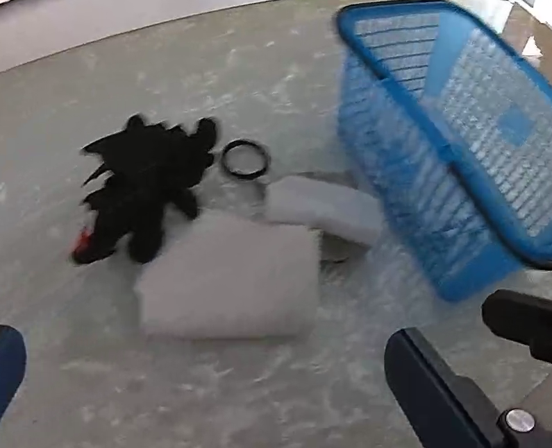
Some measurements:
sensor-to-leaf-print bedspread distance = No leaf-print bedspread in this image
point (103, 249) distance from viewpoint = 28.1 centimetres
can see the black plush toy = Yes
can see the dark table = No
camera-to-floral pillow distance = Not in this picture
